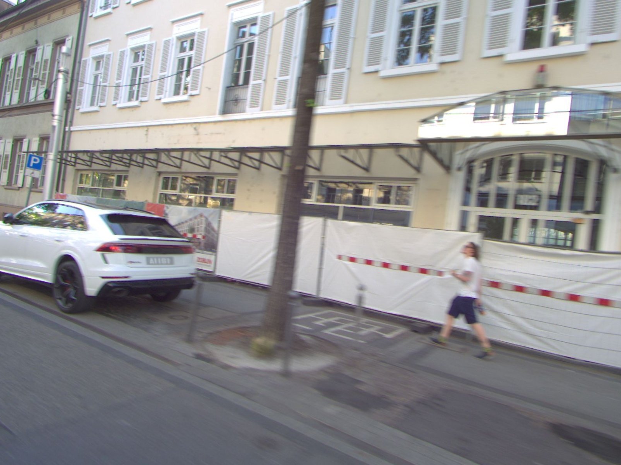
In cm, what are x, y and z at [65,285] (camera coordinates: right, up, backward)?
(-381, -79, -608)

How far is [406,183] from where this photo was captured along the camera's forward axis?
29.6ft

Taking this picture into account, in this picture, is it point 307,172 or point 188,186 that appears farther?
point 188,186

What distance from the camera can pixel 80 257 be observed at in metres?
5.87

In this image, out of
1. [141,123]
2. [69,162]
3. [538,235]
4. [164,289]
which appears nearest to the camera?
[164,289]

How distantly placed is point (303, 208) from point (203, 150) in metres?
6.09

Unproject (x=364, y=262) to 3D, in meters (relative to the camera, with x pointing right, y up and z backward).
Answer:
(1.17, -0.62, -8.27)

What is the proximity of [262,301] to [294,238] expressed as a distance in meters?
4.01

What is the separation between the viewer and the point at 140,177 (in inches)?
565

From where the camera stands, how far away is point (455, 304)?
21.3 ft

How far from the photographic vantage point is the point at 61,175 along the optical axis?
17.6 m

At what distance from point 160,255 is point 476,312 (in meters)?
5.26

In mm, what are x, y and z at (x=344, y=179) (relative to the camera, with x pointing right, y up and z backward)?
(887, 1317, -9895)

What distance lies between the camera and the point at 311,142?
208 inches

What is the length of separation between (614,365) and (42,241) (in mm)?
9418

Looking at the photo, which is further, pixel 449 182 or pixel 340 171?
pixel 340 171

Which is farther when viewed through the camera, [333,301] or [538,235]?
[333,301]

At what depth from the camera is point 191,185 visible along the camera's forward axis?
21.3 metres

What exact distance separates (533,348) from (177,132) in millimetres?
12193

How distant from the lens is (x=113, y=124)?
15.5 meters

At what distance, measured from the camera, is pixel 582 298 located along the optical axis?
6.04 m

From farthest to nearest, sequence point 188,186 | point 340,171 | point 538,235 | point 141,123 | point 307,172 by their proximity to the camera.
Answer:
point 188,186, point 141,123, point 340,171, point 538,235, point 307,172

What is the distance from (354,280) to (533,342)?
3591 mm
